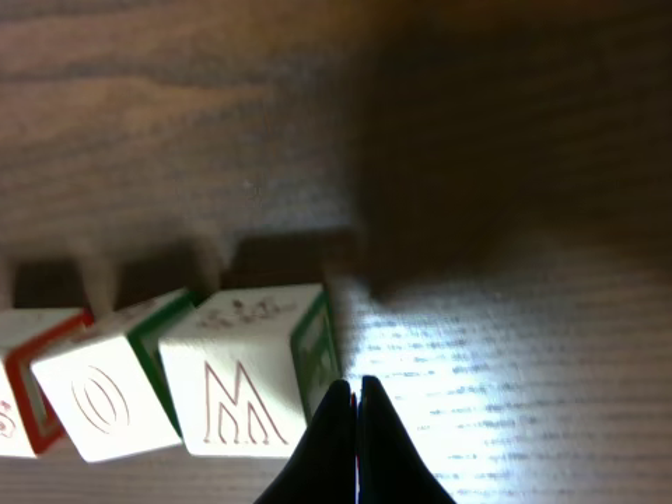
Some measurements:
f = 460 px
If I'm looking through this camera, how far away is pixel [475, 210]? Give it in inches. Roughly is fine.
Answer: Around 4 inches.
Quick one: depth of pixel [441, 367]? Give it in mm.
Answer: Looks like 116 millimetres.
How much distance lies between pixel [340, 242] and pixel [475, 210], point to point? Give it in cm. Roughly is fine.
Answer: They're about 3 centimetres apart.
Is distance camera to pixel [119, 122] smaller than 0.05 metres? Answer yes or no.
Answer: No.
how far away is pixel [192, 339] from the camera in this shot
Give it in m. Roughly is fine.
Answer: Estimated at 0.10 metres.
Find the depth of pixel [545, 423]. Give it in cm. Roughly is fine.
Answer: Maybe 11 centimetres.
